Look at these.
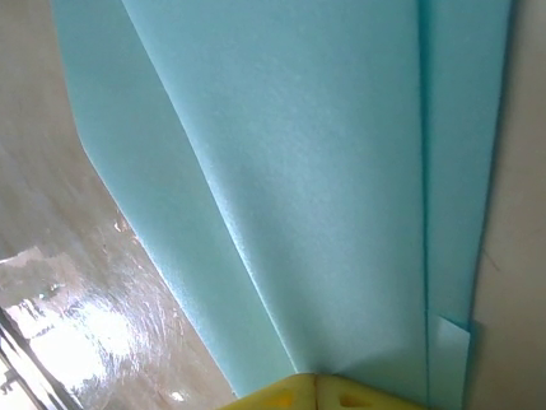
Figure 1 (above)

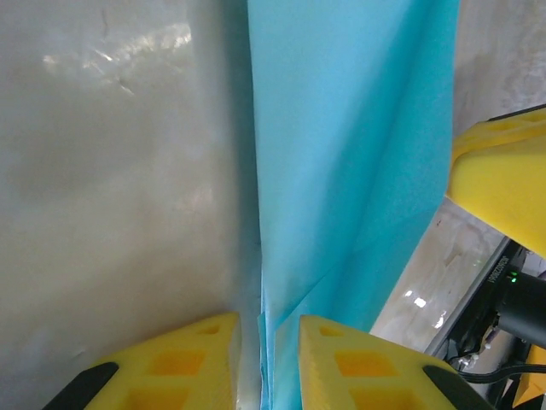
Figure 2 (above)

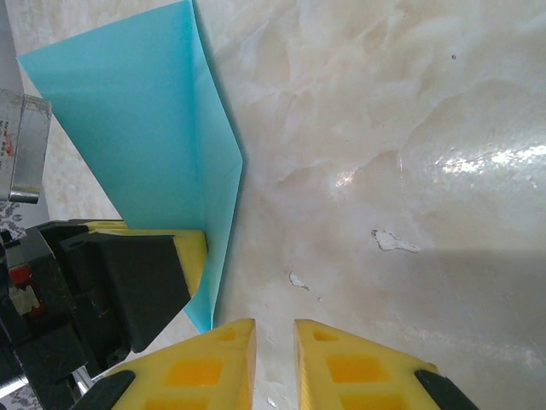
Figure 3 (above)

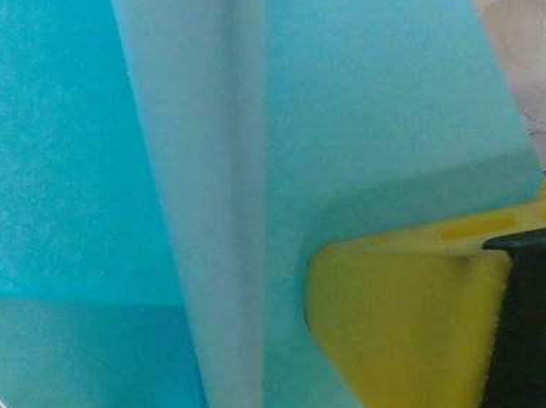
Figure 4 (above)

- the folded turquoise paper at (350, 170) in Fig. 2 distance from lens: 109 millimeters
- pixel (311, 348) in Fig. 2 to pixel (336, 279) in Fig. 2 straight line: 48 millimeters
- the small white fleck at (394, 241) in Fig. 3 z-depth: 115 millimeters
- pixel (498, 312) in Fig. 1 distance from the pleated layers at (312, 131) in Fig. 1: 33 millimeters
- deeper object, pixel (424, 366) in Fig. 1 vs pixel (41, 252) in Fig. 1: Pixel (41, 252) in Fig. 1
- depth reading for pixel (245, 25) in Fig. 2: 72 millimeters
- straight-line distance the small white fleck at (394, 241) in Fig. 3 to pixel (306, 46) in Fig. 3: 80 millimeters
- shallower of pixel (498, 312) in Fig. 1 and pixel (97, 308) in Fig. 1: Pixel (498, 312) in Fig. 1
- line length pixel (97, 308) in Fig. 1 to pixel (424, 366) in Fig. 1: 122 millimeters
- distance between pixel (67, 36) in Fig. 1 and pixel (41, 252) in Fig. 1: 99 millimeters
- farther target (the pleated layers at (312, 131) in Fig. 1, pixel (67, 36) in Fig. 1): Pixel (67, 36) in Fig. 1
